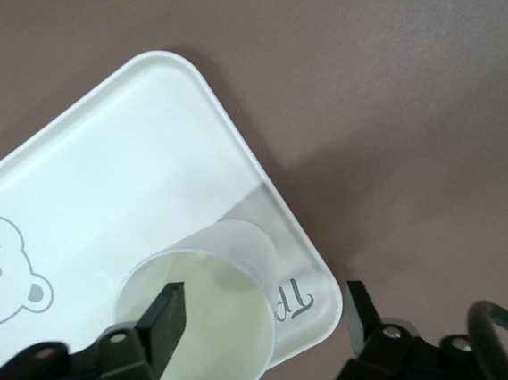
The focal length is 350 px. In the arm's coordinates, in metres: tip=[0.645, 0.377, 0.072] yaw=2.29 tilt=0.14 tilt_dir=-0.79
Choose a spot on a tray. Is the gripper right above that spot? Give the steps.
Tray: pixel (145, 161)
Spot straight below the gripper: (271, 277)
Gap right in the image ≈ -0.092 m
Gap up in the image ≈ 0.056 m
Image right, in the arm's axes = (cos(yaw), sin(yaw)) = (cos(2.29), sin(2.29)) = (-0.659, 0.752)
Image up, in the arm's axes = (-sin(yaw), cos(yaw)) = (-0.752, -0.659)
Move = gap right * image right + gap up * image up = -0.092 * (-0.659, 0.752) + 0.056 * (-0.752, -0.659) = (0.019, -0.106) m
Goal = tip + move = (0.645, 0.377) + (0.019, -0.106) = (0.664, 0.271) m
Distance to move = sqrt(0.019^2 + (-0.106)^2) = 0.108 m
Lined up (within 0.02 m)? 0.108 >= 0.02, so no
